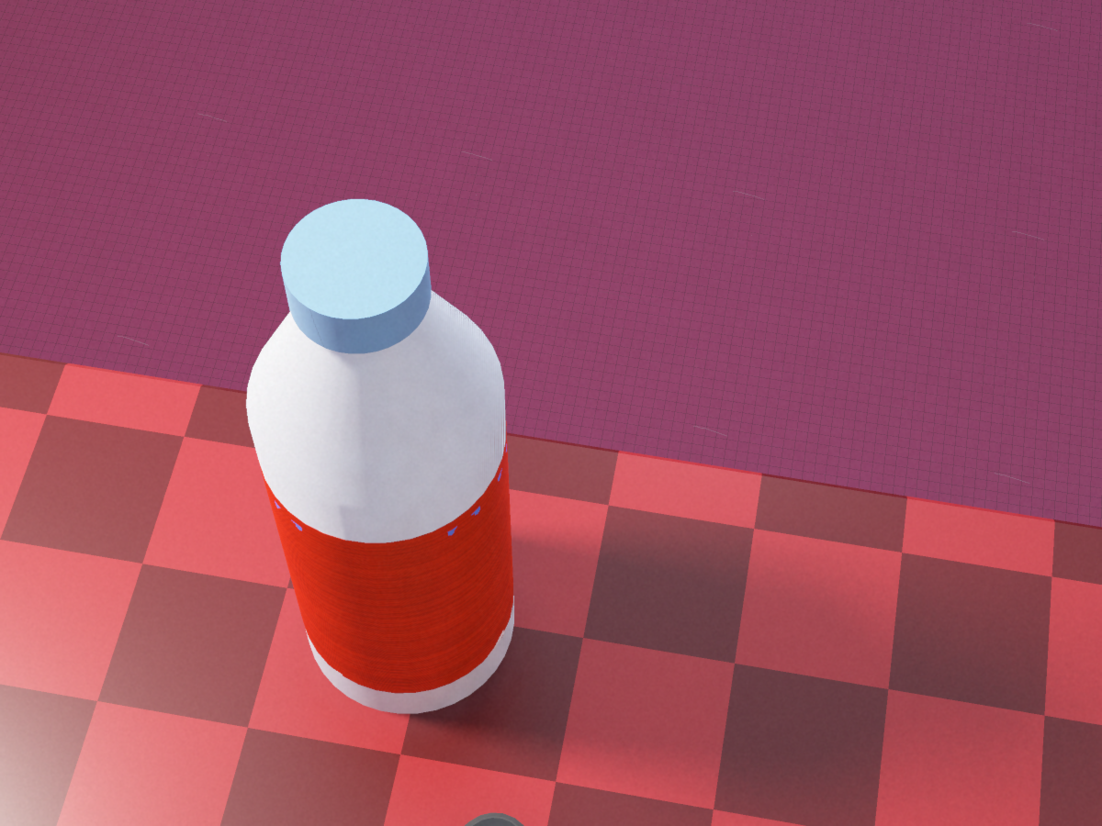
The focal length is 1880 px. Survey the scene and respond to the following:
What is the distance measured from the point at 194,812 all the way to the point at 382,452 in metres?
0.152

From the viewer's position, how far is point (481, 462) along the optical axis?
1.389 ft

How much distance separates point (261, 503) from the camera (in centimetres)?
55.3

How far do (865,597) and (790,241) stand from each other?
3.903 feet

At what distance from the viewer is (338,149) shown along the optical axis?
1.757 metres

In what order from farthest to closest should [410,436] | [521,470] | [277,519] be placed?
[521,470], [277,519], [410,436]

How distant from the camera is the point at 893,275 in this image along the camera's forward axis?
1682mm

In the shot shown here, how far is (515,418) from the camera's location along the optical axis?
5.272 feet

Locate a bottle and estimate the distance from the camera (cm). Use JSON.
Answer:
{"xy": [386, 463], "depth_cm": 40.8}

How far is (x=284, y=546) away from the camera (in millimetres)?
466

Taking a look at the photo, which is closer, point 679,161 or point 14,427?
point 14,427

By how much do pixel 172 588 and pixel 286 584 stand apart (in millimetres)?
33

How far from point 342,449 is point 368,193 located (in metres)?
1.346

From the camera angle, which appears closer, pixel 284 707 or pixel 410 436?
pixel 410 436

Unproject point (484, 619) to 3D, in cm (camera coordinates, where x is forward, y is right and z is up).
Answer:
(49.0, -1.7, -5.4)

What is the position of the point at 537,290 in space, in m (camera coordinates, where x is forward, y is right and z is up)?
(1.675, -0.012, 0.109)

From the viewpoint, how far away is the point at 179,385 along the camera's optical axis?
1.883 feet

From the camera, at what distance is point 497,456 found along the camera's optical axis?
17.11 inches
